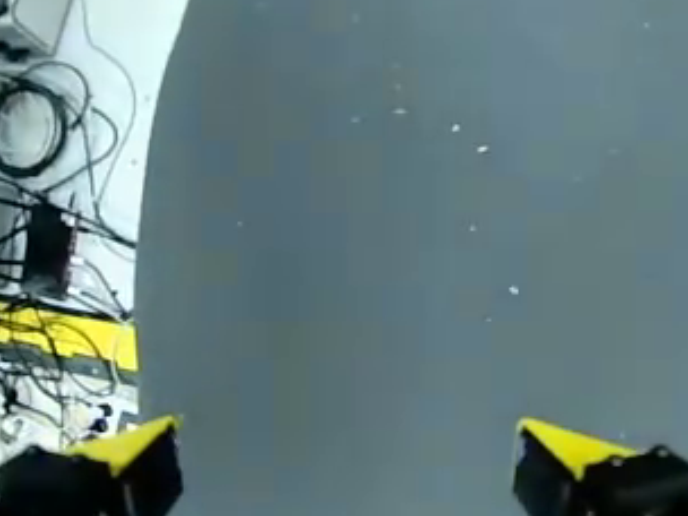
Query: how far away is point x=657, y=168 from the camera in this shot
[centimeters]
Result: 31.7 cm
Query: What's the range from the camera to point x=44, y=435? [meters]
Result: 0.999 m
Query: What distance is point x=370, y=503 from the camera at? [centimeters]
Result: 30.3 cm
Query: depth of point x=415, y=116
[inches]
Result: 11.9 in
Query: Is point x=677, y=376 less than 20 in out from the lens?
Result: yep
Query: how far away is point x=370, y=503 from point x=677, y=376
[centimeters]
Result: 27.3 cm
